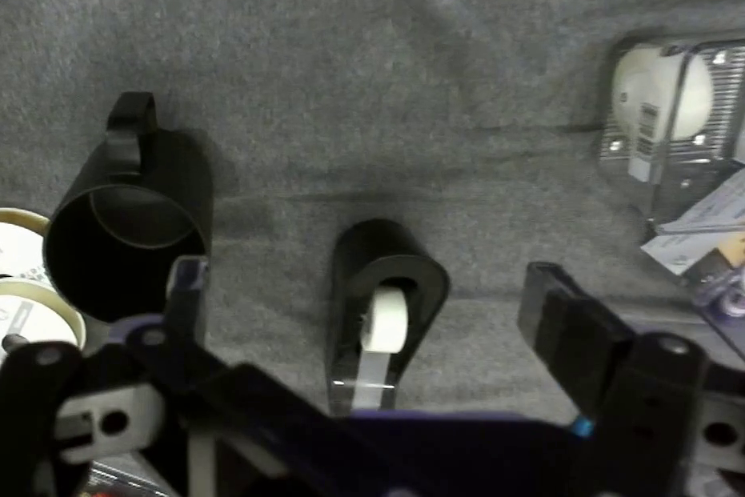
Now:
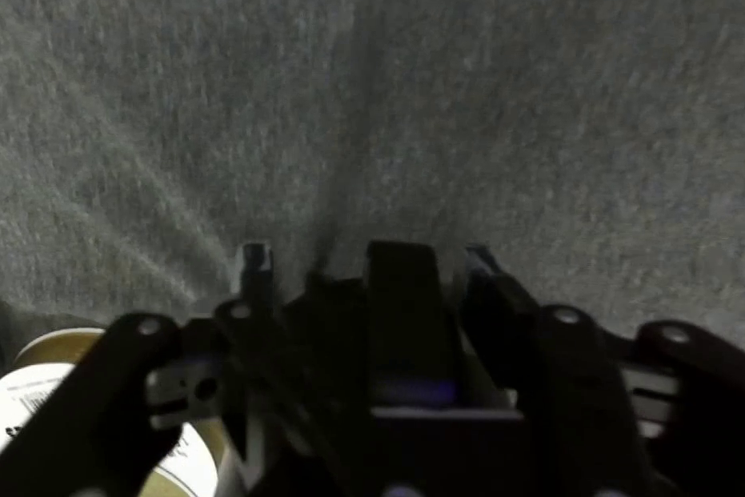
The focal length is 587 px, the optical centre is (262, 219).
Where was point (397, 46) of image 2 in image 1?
[119, 14]
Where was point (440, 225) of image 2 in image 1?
[166, 103]
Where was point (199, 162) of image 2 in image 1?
[37, 89]
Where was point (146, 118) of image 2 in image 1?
[4, 69]
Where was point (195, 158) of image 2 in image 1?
[34, 87]
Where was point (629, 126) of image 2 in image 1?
[231, 38]
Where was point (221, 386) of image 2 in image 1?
on the gripper
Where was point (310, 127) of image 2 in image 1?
[89, 61]
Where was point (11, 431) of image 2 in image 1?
out of view
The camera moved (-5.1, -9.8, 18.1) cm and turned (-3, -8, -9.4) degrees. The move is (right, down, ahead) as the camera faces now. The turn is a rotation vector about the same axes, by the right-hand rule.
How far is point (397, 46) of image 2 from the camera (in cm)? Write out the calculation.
Same point in image 1: (119, 14)
Lens distortion: small
Corrected for the turn = (119, 14) rotated by (3, 8, 9.4) degrees = (239, -31)
Parallax in x = 239 - 397 = -158 px
Pixels from centre = 239 - 262 = -23 px
Depth = (focal length · move right - pixels from centre · move ahead) / parallax = (587 · (-5.1) - (-23) · 18.1) / (-158) = (-2993.7 - (-416.3)) / (-158) = -2577.4 / (-158) = 16.3 cm
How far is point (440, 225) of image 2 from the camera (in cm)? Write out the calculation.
Same point in image 1: (166, 103)
Lens distortion: small
Corrected for the turn = (166, 103) rotated by (3, 8, 9.4) degrees = (270, 65)
Parallax in x = 270 - 440 = -170 px
Pixels from centre = 270 - 262 = 8 px
Depth = (focal length · move right - pixels from centre · move ahead) / parallax = (587 · (-5.1) - 8 · 18.1) / (-170) = (-2993.7 - 144.8) / (-170) = -3138.5 / (-170) = 18.5 cm
